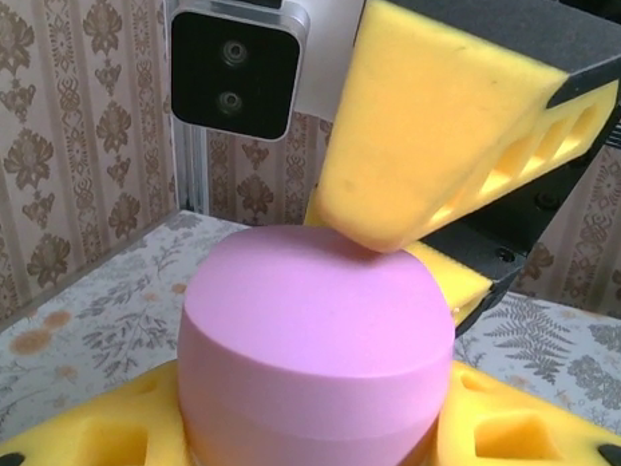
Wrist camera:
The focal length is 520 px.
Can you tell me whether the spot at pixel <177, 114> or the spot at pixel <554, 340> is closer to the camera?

The spot at pixel <177, 114>.

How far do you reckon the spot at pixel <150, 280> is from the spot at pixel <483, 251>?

579 mm.

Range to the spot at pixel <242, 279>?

72 mm.

